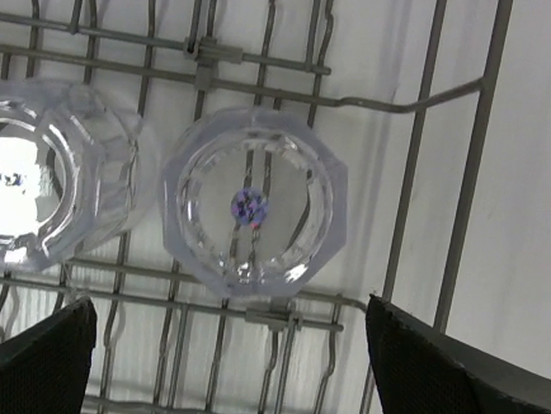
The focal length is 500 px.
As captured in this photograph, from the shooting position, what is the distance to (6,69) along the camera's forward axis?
0.24 metres

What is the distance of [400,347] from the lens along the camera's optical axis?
12.1 centimetres

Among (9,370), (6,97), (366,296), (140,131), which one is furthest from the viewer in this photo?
(366,296)

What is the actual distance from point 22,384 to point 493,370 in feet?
0.30

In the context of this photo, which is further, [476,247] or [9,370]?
[476,247]

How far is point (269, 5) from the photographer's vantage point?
0.842 feet

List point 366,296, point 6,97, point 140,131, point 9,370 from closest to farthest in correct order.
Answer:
point 9,370, point 6,97, point 140,131, point 366,296

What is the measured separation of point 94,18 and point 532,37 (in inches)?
8.88

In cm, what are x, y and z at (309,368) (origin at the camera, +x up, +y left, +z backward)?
(-8.9, -1.8, -26.8)

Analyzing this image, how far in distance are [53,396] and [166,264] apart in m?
0.15

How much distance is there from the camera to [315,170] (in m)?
0.17

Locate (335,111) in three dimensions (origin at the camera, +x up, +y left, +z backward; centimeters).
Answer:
(4.9, -3.1, -26.5)

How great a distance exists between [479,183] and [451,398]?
204mm

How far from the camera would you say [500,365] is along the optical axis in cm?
9.7

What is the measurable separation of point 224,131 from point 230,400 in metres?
0.16

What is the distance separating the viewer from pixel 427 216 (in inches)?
10.77

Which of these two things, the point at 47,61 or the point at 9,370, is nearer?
the point at 9,370

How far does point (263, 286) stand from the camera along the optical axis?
174 mm

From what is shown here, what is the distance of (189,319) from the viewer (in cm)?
26.0

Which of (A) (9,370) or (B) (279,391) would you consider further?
(B) (279,391)

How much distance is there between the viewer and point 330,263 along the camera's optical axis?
0.27m

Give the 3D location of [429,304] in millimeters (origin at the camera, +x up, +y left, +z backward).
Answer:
(-54, -84, -276)

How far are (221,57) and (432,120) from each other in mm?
115
